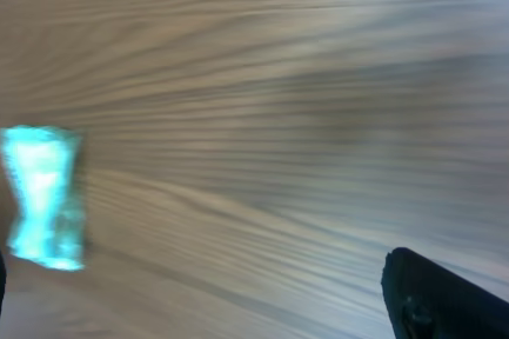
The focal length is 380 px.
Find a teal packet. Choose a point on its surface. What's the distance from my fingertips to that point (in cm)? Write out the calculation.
Where the fingertips would meet: pixel (201, 265), depth ≈ 9.5 cm
Teal packet: pixel (39, 150), depth ≈ 33.2 cm
Forward = object depth - fingertip depth = 33.2 - 9.5 = 23.7 cm
Right of the fingertips ≈ -14.2 cm
Down from the fingertips ≈ -1.3 cm
Straight-line distance = √(forward² + right² + down²) = √(23.7² + (-14.2)² + (-1.3)²) = 27.7 cm
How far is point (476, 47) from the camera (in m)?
0.175
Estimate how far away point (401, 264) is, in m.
0.088
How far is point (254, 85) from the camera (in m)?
0.239
